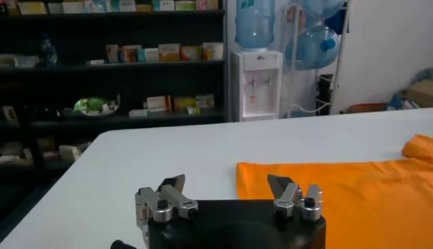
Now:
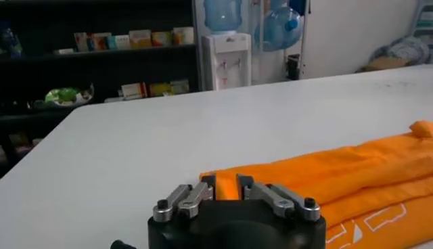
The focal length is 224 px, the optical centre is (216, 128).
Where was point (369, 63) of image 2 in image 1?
[411, 85]
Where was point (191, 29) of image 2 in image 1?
[221, 44]
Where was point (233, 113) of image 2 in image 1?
[275, 156]
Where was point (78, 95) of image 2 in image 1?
[105, 105]
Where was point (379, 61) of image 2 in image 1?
[422, 85]
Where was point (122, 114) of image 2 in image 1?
[148, 145]
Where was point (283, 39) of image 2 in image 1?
[316, 59]
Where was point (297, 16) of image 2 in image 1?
[333, 35]
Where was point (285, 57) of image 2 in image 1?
[317, 77]
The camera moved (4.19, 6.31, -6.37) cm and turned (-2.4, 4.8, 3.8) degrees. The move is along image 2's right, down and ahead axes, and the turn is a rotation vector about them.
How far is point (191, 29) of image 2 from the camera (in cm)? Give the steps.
Match in image 1: (221, 44)
Lens distortion: small
Corrected for the turn = (221, 44) rotated by (2.4, -4.8, -3.8) degrees = (196, 33)
Parallax in x = 196 - 191 = 5 px, too small to triangulate
Depth ≈ 151.7 cm
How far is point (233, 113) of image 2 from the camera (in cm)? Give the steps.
Match in image 1: (275, 156)
Lens distortion: small
Corrected for the turn = (275, 156) rotated by (2.4, -4.8, -3.8) degrees = (257, 143)
Parallax in y = 143 - 113 = 30 px
Pixels from centre = 143 - 128 = 15 px
Depth = (focal length · move down - pixels from centre · move ahead) / parallax = (224 · 6.31 - 15 · (-6.37)) / 30 = (1413.44 - (-95.55)) / 30 = 1508.99 / 30 = 50.3 cm
